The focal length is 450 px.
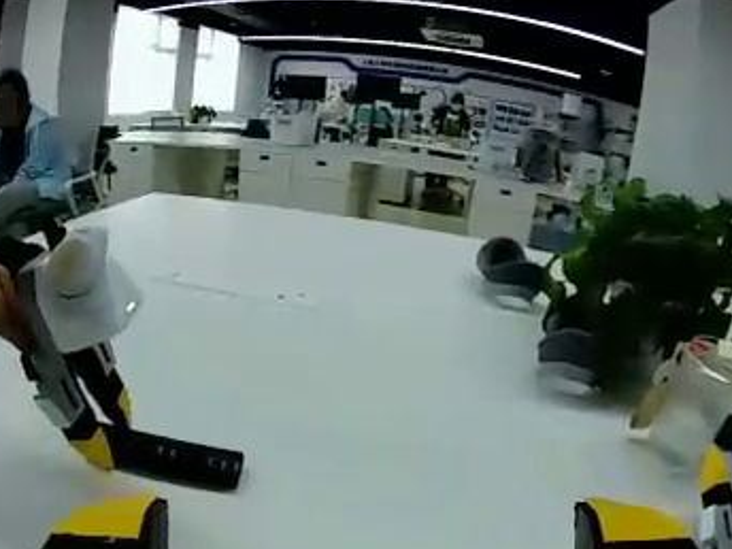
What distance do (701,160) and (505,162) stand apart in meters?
1.54

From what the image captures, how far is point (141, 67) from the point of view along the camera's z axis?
4835mm

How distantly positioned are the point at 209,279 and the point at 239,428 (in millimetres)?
383

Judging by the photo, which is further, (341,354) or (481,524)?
(341,354)

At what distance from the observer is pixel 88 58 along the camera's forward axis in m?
3.58

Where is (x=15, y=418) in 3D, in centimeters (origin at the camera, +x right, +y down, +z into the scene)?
(-35.7, 13.9, 33.6)

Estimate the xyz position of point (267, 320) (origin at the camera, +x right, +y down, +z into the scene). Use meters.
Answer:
(-0.138, 0.063, 0.615)

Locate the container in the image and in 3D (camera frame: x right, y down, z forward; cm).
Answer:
(684, 396), at (33.2, 12.3, 37.0)

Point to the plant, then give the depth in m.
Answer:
(658, 277), 0.484 m

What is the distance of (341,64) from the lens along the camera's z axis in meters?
5.35

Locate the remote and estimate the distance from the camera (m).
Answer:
(175, 460), 0.320 m

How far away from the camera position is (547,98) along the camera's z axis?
16.771ft

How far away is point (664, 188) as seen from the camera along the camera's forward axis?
8.349ft

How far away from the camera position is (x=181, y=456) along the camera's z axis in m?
0.32

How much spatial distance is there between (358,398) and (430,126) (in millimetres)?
5231

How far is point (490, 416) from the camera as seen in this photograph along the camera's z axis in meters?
0.46

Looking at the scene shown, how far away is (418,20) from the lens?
502.2 cm

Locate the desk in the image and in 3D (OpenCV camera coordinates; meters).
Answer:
(398, 430), at (0.032, 0.154, 0.425)

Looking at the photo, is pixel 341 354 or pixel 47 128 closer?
pixel 341 354

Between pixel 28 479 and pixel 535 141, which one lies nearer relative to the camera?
pixel 28 479

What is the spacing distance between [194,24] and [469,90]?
12.467 ft
